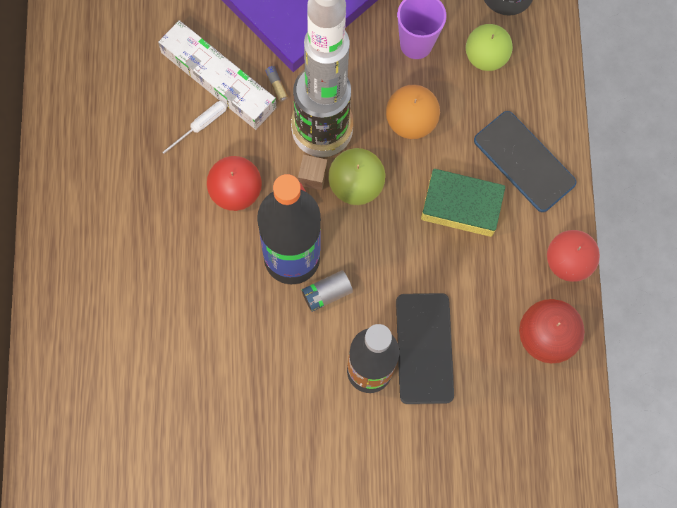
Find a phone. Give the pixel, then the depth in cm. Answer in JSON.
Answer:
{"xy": [424, 348], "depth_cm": 155.4}

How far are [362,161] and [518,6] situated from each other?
33.9cm

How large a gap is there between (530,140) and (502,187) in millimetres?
94

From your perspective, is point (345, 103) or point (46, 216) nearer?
point (345, 103)

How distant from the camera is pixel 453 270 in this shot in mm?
1591

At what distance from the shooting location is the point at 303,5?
1.656 meters

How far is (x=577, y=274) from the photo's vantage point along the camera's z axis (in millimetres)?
1543

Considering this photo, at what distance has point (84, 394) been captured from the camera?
60.58 inches

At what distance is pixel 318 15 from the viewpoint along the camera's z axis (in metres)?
1.272

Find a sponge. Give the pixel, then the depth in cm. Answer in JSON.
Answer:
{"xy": [463, 202], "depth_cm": 158.0}

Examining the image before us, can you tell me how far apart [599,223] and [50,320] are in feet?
3.712

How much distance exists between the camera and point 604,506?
4.967 feet

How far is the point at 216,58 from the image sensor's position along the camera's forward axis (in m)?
1.624

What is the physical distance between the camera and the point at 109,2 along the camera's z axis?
5.526 ft

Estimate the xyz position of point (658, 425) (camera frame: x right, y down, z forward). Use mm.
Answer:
(586, 313, 2158)

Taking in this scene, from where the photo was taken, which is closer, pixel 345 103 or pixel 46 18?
pixel 345 103

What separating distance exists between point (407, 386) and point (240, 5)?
0.581 m

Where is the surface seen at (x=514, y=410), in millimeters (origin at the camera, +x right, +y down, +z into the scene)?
(231, 206, 1543)

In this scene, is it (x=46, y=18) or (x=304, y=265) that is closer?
(x=304, y=265)
